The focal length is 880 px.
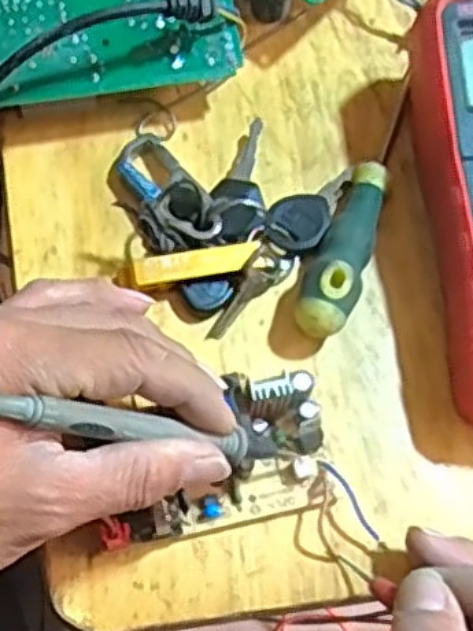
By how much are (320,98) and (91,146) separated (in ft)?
0.365

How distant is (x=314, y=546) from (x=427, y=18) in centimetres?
22.6

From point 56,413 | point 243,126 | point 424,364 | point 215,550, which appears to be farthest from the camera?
point 243,126

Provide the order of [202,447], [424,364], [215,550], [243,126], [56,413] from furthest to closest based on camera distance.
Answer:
[243,126] → [424,364] → [215,550] → [202,447] → [56,413]

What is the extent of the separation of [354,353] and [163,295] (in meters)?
0.086

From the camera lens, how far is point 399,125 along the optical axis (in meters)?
0.418

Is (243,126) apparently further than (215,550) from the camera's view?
Yes

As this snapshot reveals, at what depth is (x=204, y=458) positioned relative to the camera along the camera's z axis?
293 millimetres

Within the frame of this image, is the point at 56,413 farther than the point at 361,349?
No

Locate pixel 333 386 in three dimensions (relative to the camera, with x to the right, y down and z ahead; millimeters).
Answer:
(41, 30, 376)

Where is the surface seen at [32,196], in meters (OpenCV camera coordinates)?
(-0.094, -0.054, 0.399)

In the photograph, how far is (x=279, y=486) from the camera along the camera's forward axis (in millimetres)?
352

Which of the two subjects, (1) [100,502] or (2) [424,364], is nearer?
(1) [100,502]

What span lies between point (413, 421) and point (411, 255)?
76mm

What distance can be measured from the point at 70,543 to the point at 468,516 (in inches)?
6.33

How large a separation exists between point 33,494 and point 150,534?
77mm

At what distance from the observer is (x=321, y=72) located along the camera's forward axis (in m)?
0.435

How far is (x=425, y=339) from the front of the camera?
387 mm

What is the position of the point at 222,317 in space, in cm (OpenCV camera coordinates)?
(-0.6, 0.1, 38.1)

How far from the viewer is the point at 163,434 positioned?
29.2 cm

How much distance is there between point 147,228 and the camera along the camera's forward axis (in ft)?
1.204

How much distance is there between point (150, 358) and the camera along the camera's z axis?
0.927 feet

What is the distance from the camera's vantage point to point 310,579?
0.345 m
